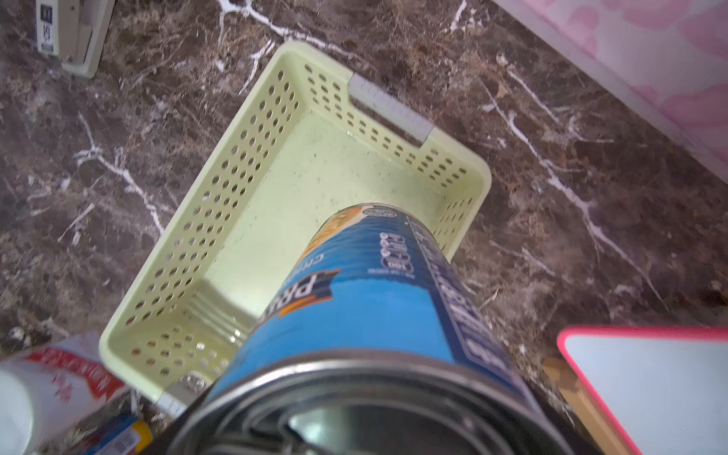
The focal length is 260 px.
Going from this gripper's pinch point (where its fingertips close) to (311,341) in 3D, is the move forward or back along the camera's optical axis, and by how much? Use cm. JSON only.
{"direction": "back", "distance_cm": 3.7}

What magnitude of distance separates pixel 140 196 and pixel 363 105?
0.272 meters

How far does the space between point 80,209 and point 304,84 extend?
29.2 cm

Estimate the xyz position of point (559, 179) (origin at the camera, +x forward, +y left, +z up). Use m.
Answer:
(0.296, -0.231, 0.053)

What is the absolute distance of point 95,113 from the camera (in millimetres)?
297

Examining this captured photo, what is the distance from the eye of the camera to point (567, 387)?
237 mm

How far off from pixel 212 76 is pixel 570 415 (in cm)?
54.8

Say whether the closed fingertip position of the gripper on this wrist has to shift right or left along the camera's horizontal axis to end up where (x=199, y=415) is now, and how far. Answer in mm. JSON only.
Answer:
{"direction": "left", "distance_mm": 36}

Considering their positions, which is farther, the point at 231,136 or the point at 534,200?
the point at 534,200

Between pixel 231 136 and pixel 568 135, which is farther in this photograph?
pixel 568 135

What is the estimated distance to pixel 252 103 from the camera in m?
0.217

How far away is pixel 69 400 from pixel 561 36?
58.5cm

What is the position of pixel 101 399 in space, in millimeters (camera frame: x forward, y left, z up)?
(216, 220, -136)

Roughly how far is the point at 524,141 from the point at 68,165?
53.1 centimetres

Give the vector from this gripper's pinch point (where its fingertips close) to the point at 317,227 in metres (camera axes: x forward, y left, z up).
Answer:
(0.197, 0.050, 0.051)

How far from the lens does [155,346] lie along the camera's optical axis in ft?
0.779

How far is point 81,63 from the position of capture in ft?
0.959

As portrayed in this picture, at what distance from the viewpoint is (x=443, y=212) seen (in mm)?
284

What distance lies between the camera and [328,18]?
30.3cm

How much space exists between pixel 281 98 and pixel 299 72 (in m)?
0.028

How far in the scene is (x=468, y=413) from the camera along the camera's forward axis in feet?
0.160

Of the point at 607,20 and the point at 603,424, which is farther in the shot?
the point at 607,20

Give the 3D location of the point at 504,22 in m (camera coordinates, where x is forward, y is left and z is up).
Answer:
(0.304, -0.171, 0.228)

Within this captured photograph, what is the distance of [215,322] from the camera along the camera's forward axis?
290 mm

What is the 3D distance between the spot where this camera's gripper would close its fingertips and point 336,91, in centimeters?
22.2
